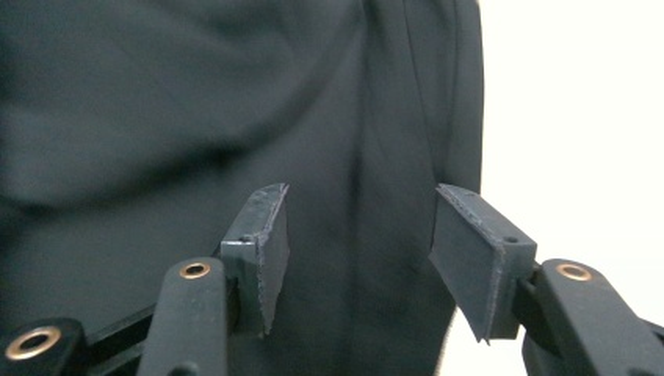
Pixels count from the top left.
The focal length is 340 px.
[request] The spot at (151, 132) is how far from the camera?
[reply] 7 inches
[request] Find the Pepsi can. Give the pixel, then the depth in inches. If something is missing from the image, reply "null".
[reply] null
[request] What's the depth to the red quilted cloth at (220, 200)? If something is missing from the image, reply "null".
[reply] null
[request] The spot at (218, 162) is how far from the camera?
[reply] 7 inches
